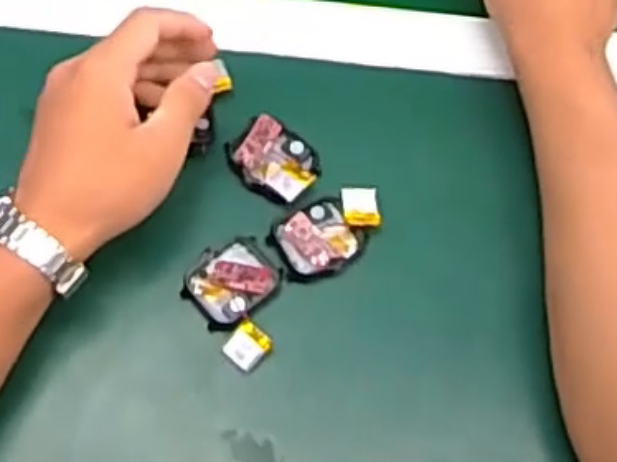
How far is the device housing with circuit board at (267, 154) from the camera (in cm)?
51.4
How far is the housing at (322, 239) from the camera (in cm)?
50.0
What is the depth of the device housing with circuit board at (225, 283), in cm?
49.2
